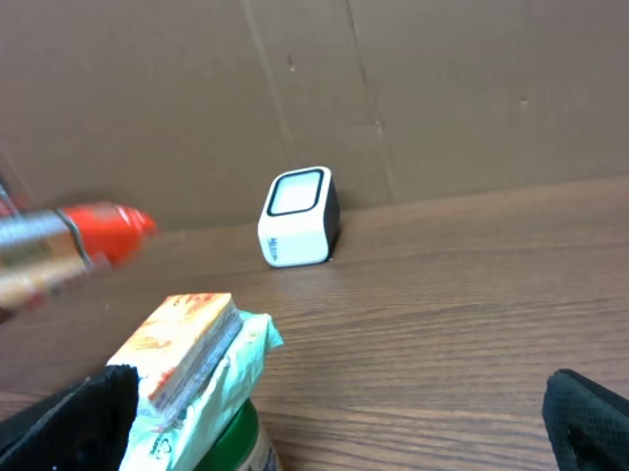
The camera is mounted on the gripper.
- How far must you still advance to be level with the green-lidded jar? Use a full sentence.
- Measured along the approach axis, the fingertips are short of the green-lidded jar by 8.9 cm.
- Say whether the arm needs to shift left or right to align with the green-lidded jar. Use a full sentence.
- For alignment with the green-lidded jar, the direction of travel is left.
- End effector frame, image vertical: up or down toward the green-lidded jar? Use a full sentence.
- To be aimed dead at the green-lidded jar, I should move in my camera view down.
